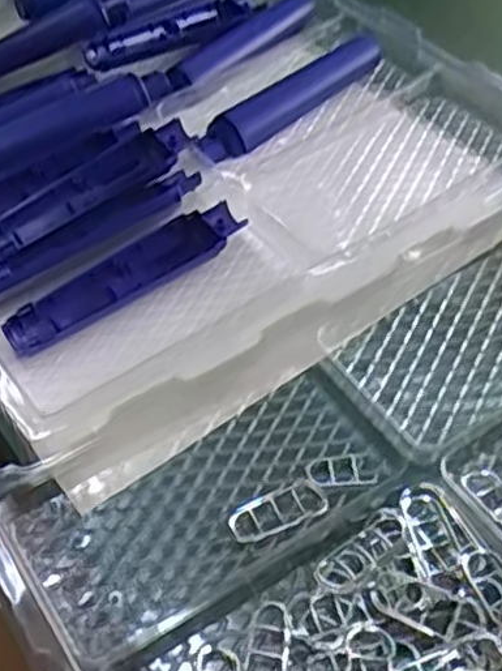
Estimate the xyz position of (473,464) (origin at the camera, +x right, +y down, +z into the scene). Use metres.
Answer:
(0.118, 0.069, 0.444)

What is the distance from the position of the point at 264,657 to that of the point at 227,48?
1.660 ft

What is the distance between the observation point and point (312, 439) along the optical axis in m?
0.459

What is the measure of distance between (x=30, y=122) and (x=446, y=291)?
32.0 cm

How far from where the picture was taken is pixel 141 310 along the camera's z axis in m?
0.519

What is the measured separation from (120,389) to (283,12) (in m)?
0.420

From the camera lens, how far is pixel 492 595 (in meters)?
0.391

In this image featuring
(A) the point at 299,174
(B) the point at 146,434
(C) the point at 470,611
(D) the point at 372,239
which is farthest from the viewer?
(A) the point at 299,174

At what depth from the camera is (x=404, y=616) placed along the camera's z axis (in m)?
0.386

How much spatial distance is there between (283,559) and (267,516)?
0.028m

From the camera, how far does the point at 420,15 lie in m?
1.110

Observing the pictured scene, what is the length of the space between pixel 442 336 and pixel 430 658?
204 mm

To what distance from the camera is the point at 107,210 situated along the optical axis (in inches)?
21.81

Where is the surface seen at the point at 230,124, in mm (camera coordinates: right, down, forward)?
(-16, -156, 629)

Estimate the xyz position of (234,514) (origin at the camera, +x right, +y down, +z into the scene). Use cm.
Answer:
(-0.9, 9.4, 42.6)

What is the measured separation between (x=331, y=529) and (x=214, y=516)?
6.1cm

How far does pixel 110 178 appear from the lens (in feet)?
1.893

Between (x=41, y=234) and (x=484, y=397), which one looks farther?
(x=41, y=234)

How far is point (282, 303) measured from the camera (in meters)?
0.494

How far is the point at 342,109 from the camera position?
0.652m

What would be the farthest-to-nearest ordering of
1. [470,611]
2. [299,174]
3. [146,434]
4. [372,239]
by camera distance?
[299,174] > [372,239] > [146,434] > [470,611]

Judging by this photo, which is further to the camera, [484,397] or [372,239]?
[372,239]

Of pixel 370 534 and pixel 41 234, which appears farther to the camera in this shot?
pixel 41 234
